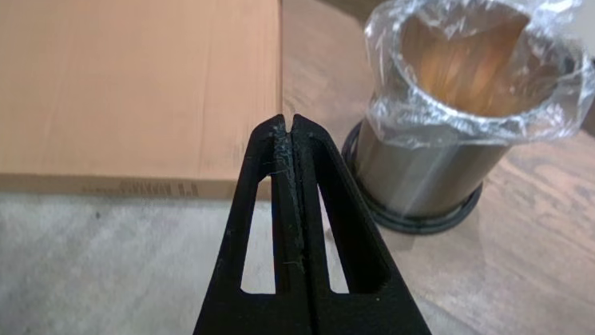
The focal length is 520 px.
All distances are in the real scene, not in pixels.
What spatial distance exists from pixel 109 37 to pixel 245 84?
0.264 metres

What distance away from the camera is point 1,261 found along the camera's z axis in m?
0.765

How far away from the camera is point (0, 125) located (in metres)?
0.790

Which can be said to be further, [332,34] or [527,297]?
[332,34]

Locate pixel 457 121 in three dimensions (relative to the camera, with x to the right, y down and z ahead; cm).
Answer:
(16.6, -4.9, 56.8)

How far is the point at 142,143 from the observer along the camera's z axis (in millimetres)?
799

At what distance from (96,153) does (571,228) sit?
76.3 cm

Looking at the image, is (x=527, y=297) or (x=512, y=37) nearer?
(x=512, y=37)

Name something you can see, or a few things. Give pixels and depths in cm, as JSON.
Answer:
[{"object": "trash bin", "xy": [451, 129], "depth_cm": 57.6}]

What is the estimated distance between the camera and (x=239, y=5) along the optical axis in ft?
3.158

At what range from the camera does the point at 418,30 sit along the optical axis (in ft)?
2.162

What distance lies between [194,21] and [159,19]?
6.5 cm

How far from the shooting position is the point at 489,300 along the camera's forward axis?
80.7cm

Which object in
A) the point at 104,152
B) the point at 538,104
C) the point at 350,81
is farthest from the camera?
the point at 350,81

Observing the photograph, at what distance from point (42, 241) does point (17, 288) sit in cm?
8.0

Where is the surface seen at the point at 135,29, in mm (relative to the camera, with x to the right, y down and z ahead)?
(-294, -250, 913)

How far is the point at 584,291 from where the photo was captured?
0.826m

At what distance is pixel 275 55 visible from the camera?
91.5cm
